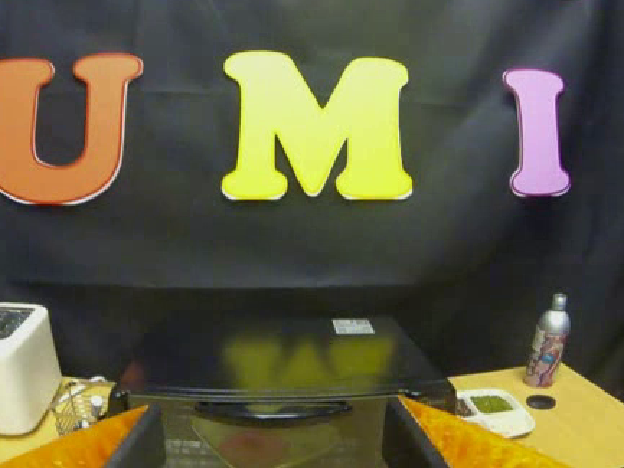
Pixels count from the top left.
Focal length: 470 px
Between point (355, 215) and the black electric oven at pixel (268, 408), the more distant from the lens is point (355, 215).
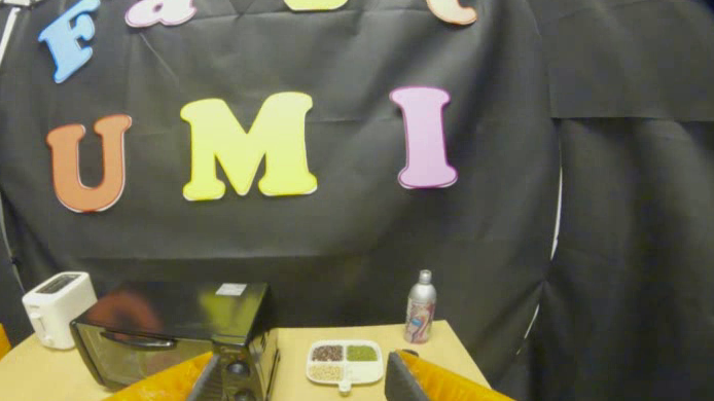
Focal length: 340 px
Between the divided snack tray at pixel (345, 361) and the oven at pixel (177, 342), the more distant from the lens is the divided snack tray.
